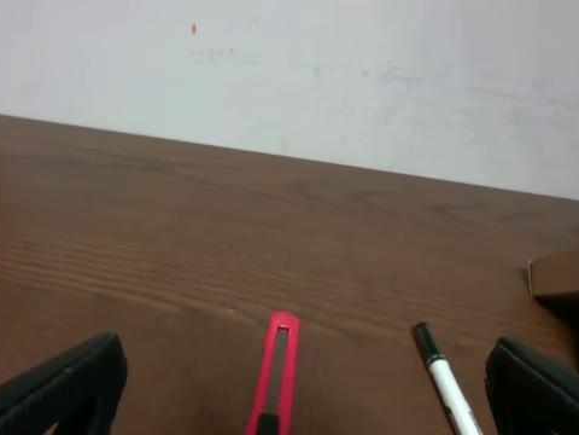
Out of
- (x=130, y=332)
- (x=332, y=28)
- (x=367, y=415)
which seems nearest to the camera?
(x=367, y=415)

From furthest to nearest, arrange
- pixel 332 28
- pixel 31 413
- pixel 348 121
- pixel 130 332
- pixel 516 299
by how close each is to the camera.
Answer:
pixel 348 121 → pixel 332 28 → pixel 516 299 → pixel 130 332 → pixel 31 413

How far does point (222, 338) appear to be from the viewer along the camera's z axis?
0.31 metres

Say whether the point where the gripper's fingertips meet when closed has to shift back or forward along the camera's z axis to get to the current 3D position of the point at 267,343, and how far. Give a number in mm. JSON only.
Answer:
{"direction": "forward", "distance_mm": 209}

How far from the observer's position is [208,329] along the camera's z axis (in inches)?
12.41

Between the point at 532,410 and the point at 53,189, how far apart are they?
0.52 m

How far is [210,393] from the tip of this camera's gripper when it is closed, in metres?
0.20

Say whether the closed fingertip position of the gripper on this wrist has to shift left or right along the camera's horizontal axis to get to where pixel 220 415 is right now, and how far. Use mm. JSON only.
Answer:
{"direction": "left", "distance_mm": 47}

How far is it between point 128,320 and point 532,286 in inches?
15.14

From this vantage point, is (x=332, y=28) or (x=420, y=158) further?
(x=420, y=158)

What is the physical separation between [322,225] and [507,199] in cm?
31.1

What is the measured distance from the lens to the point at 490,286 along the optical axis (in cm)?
39.6

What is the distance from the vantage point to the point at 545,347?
0.33 metres

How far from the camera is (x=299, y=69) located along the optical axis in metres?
0.56

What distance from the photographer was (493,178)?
60.5 cm

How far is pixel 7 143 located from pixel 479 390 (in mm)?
658

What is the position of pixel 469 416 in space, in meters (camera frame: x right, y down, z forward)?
(0.119, 0.131, 0.252)

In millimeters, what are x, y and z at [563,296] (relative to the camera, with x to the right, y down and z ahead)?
(249, 72, 344)

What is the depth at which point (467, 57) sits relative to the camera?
525mm

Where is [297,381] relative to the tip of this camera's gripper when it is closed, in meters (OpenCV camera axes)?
(0.003, 0.084, 0.187)

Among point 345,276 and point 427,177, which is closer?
point 345,276

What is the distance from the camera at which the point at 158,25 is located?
558 mm

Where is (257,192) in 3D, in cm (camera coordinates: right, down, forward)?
(-4.2, -3.2, 51.8)

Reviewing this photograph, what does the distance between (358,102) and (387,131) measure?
2.48 inches

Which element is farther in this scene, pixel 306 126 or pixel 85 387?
pixel 306 126

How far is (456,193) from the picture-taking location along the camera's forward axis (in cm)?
57.9

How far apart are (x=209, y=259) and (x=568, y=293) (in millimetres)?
332
